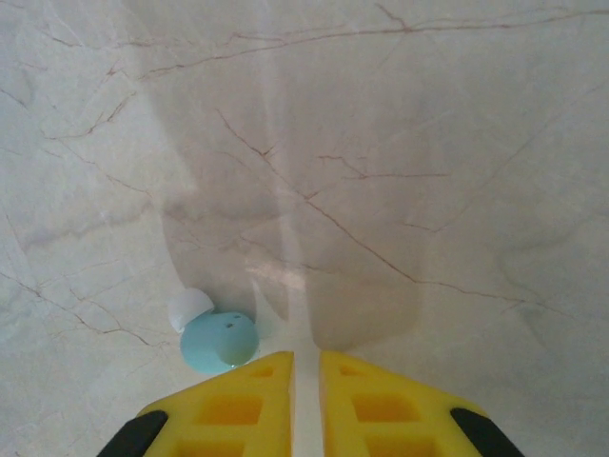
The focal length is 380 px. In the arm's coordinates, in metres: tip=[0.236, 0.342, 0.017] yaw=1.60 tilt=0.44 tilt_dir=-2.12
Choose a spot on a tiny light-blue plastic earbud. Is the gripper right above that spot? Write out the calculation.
Tiny light-blue plastic earbud: at (219, 341)
Where the gripper would land: (313, 360)
Gap right in the picture ≈ -0.022 m
Gap up in the picture ≈ 0.007 m
Picture right, in the arm's axes = (cos(yaw), sin(yaw)) = (cos(1.60), sin(1.60)) = (-0.029, 1.000)
Picture up, in the arm's axes = (-sin(yaw), cos(yaw)) = (-1.000, -0.029)
Move = gap right · picture right + gap up · picture up = -0.022 · (-0.029, 1.000) + 0.007 · (-1.000, -0.029) = (-0.006, -0.022) m
New position = tip + move = (0.236, 0.342) + (-0.006, -0.022) = (0.230, 0.320) m
Length of the move = √((-0.006)² + (-0.022)²) = 0.023 m
Lined up (within 0.02 m)? 0.023 ≥ 0.02, so no
